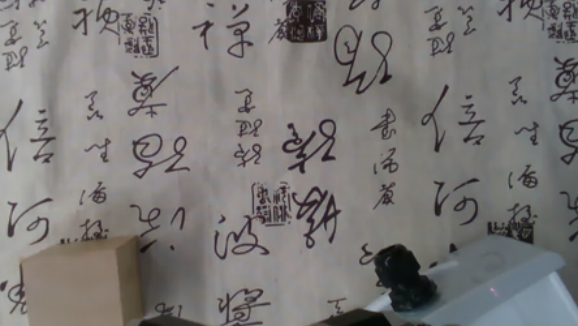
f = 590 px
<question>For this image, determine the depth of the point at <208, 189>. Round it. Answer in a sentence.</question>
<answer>The depth of the point at <208, 189> is 42 cm.</answer>
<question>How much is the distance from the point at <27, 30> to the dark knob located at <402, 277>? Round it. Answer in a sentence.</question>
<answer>A straight line from the point at <27, 30> to the dark knob located at <402, 277> would be 30 cm long.</answer>
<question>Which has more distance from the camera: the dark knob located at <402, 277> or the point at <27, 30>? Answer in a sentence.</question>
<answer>Comparing the dark knob located at <402, 277> and the point at <27, 30>, the more distant object is the point at <27, 30>.</answer>
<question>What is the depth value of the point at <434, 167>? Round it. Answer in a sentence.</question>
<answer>Seen from the camera, the point at <434, 167> lies at a depth of 43 cm.</answer>
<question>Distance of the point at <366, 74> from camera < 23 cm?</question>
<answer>no</answer>
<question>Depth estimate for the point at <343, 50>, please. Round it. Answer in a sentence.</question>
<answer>The point at <343, 50> has a depth from the camera of 42 cm.</answer>
